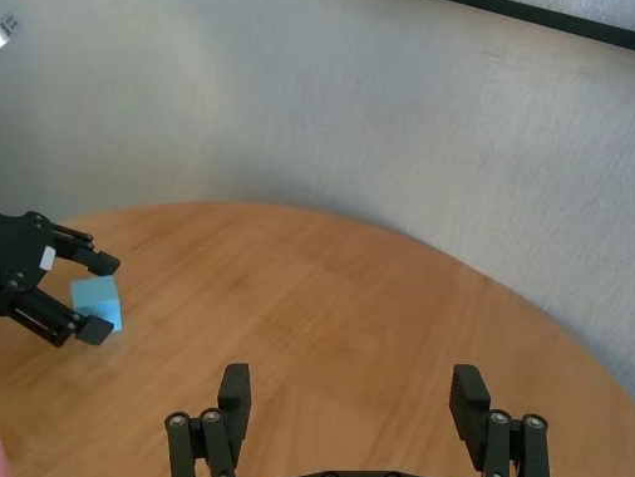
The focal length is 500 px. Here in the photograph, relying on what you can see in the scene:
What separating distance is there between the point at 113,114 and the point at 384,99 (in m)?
0.602

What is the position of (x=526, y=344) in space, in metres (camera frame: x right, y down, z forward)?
(0.183, 0.093, 0.430)

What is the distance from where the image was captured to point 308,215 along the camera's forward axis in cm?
56.1

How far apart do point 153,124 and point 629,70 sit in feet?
2.285

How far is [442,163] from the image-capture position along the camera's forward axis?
50.7cm

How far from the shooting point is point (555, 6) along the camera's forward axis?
38.5cm

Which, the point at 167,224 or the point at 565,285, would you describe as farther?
the point at 167,224

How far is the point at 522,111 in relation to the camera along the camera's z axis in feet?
1.439

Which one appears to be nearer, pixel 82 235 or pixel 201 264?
pixel 82 235

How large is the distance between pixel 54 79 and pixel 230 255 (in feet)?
2.666

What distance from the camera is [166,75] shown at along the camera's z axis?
2.525ft

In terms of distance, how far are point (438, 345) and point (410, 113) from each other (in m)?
0.241

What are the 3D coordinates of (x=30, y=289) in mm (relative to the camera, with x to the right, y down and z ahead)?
(-177, 31, 304)

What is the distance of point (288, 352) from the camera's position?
0.379 metres

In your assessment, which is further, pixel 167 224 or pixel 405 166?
pixel 405 166

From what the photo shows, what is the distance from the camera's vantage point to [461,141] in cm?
48.6

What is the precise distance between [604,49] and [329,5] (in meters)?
0.279

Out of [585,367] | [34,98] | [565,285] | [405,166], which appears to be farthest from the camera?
[34,98]

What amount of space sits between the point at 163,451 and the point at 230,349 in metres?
0.093

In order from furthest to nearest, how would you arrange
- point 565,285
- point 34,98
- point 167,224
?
point 34,98 > point 167,224 > point 565,285

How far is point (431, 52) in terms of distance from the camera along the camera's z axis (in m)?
0.477

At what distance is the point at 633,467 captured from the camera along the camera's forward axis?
0.337m

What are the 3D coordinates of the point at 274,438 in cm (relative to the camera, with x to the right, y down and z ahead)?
(-2.8, 12.8, 31.4)
